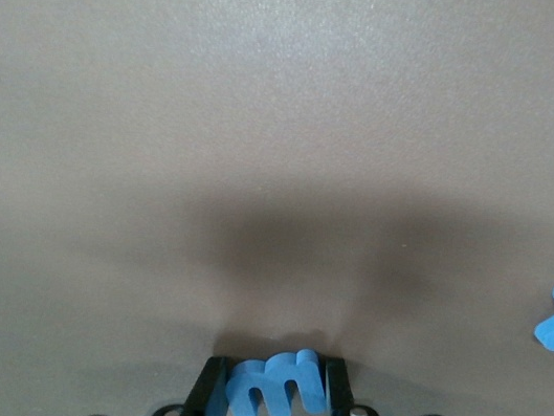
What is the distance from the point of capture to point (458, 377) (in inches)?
5.87

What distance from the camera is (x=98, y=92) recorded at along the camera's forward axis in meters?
0.138

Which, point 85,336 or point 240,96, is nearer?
point 240,96

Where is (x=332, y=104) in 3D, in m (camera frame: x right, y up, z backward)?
(0.018, 0.033, -0.132)

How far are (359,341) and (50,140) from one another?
130 millimetres

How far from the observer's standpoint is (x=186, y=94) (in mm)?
136

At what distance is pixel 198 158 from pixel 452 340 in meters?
0.114

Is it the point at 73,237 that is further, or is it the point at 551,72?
the point at 73,237

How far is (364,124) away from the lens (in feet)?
0.434

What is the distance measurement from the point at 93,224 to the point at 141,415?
81 mm

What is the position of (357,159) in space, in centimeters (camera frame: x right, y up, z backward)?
(2.7, 1.6, -13.5)

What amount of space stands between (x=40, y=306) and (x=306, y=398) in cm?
10.7

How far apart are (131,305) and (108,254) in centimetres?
2.1

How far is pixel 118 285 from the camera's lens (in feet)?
0.501

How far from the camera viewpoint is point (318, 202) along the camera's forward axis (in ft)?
0.457

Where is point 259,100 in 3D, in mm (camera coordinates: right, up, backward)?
(-6, 35, -134)

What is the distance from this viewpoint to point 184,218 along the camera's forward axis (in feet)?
0.476

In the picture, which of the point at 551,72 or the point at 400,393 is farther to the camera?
the point at 400,393

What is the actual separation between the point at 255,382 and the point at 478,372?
85mm

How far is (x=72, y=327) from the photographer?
15.8 cm

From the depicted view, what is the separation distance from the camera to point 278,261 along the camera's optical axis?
14.5 cm
